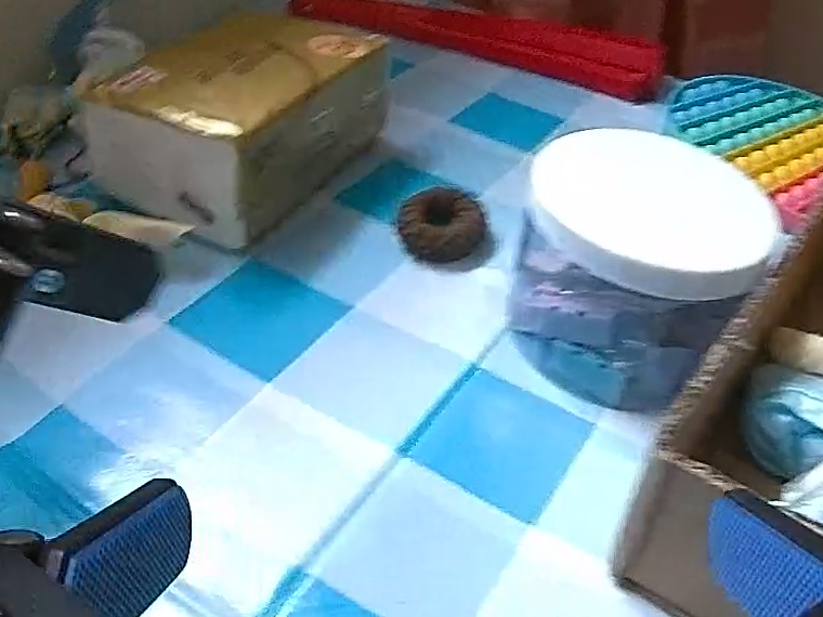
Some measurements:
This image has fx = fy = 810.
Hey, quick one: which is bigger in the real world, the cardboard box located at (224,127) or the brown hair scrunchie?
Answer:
The cardboard box.
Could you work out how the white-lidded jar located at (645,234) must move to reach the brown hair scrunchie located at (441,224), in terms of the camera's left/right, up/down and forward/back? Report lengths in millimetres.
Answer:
Left 74 millimeters, up 14 millimeters, forward 107 millimeters.
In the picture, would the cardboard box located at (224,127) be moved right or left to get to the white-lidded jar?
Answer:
Right.
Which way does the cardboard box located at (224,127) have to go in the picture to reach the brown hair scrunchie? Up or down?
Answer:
Down.
